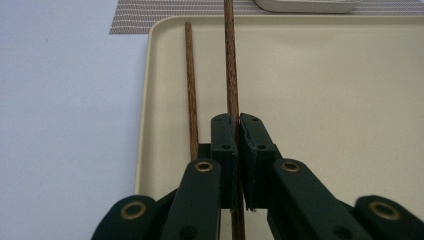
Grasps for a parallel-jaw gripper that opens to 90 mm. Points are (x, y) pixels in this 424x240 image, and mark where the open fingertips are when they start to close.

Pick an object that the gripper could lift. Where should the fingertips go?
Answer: [[132, 69], [203, 84]]

